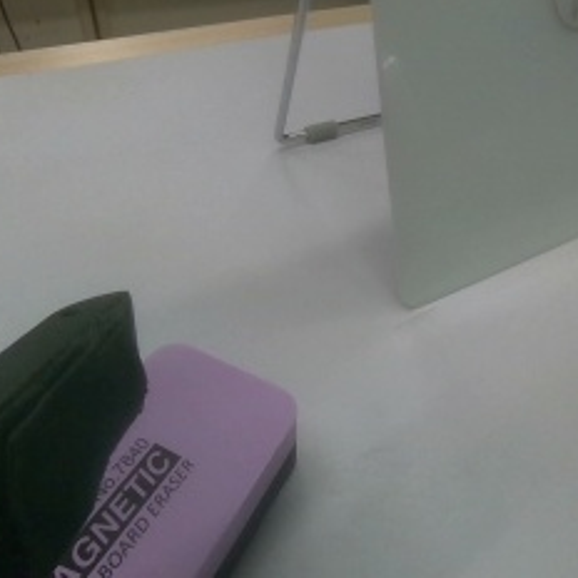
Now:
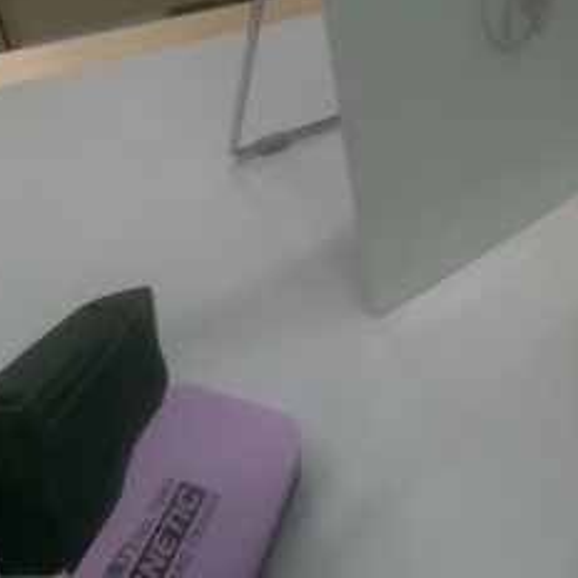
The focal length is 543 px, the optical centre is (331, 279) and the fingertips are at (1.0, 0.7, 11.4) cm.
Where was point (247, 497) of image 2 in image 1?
[224, 468]
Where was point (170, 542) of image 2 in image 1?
[129, 505]
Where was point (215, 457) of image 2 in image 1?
[199, 423]
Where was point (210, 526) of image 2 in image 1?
[176, 495]
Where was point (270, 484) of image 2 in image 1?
[251, 457]
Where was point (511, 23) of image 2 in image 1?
out of view
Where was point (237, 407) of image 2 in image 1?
[233, 375]
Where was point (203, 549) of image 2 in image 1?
[163, 518]
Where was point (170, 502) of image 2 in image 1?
[139, 463]
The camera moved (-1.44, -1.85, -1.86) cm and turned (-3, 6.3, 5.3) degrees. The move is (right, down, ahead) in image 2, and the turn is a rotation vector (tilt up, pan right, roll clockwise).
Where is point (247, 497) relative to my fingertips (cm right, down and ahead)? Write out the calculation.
Same point in image 1: (224, 468)
Lens distortion: small
With the camera's turn undone = (224, 468) rotated by (3, -6.3, -5.3) degrees = (180, 453)
Shift in x = 180 − 247 = -67 px
Pixels from centre = 180 − 331 = -151 px
Depth = (focal length × move right − pixels from centre × move ahead) / shift = (543 × (-1.44) − (-151) × (-1.86)) / (-67) = (-781.92 − 280.86) / (-67) = -1062.78 / (-67) = 15.9 cm
Right of the camera = (x − centre x) × depth / focal length = (247 − 331) × 15.9 / 543 = -2.5 cm
Down from the camera = (y − centre y) × depth / focal length = (497 − 279) × 15.9 / 543 = 6.4 cm
From the fingertips = (right, down, depth) − fingertips = (-2.5, 6.4, 15.9) − (1.0, 0.7, 11.4) = (-3.5, 5.7, 4.5) cm
Between the fingers? no
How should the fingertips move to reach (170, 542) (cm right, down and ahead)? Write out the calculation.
Same point in image 1: (129, 505)
Lens distortion: small
With the camera's turn undone = (129, 505) rotated by (3, -6.3, -5.3) degrees = (85, 503)
Shift in x = 85 − 170 = -85 px
Pixels from centre = 85 − 331 = -246 px
Depth = (focal length × move right − pixels from centre × move ahead) / shift = (543 × (-1.44) − (-246) × (-1.86)) / (-85) = (-781.92 − 457.56) / (-85) = -1239.48 / (-85) = 14.6 cm
Right of the camera = (x − centre x) × depth / focal length = (170 − 331) × 14.6 / 543 = -4.3 cm
Down from the camera = (y − centre y) × depth / focal length = (542 − 279) × 14.6 / 543 = 7.1 cm
From the fingertips = (right, down, depth) − fingertips = (-4.3, 7.1, 14.6) − (1.0, 0.7, 11.4) = (-5.3, 6.4, 3.2) cm
Between the fingers? no
